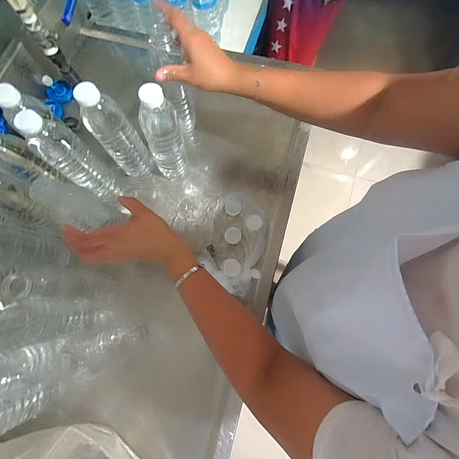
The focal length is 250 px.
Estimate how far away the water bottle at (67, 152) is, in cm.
43.3
